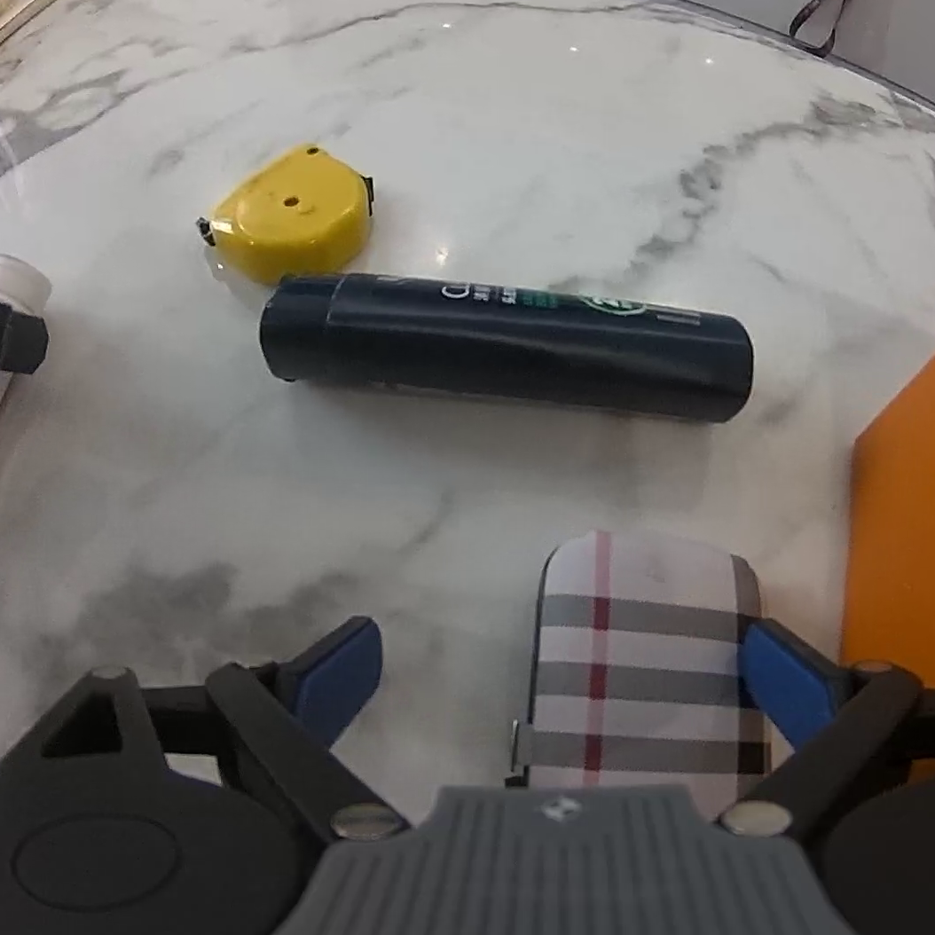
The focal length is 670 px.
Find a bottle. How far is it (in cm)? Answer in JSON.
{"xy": [334, 329], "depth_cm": 15.8}
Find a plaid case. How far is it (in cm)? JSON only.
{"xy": [635, 689], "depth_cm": 14.0}
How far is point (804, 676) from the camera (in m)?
0.114
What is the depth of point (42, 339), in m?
0.155
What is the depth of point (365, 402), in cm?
18.6
